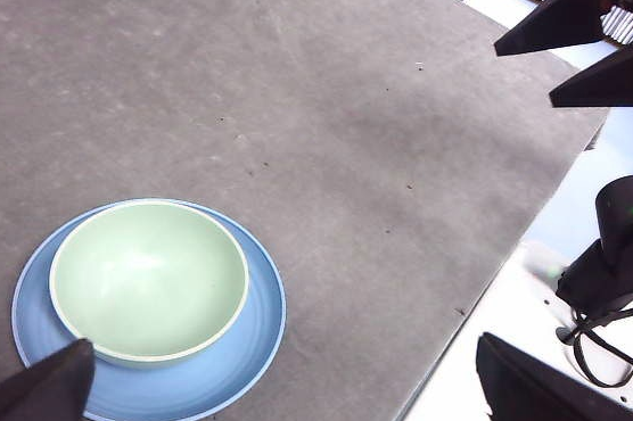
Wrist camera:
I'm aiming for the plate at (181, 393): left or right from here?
left
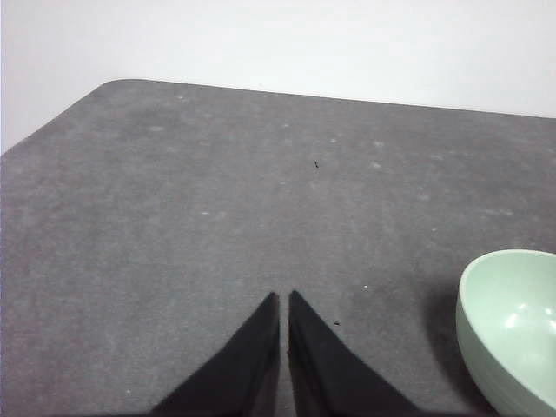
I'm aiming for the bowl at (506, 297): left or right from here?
right
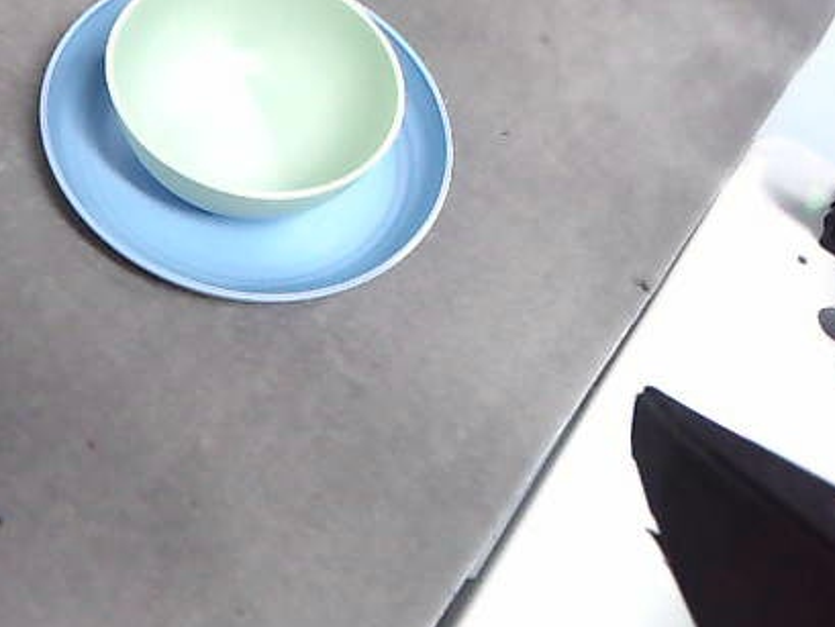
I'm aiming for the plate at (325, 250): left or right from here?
right
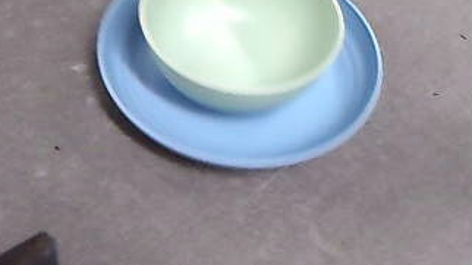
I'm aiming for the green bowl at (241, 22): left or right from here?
left
